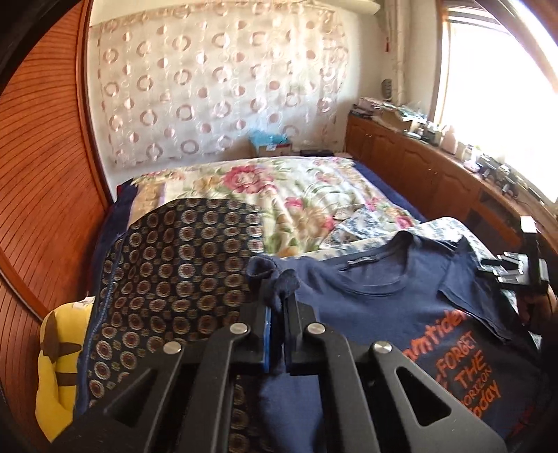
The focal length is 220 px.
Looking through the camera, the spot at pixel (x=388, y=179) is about one hundred sixty-four centimetres away.
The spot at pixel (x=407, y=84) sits one hundred forty-two centimetres from the camera.
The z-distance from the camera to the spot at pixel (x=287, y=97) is one hundred sixty-four centimetres.
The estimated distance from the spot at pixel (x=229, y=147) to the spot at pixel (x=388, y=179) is one hundred forty-three centimetres.
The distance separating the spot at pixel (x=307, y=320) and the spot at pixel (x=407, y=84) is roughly two hundred thirty-four centimetres.
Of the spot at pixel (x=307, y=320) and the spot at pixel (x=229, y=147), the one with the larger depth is the spot at pixel (x=229, y=147).
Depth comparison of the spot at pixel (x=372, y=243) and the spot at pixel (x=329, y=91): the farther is the spot at pixel (x=329, y=91).
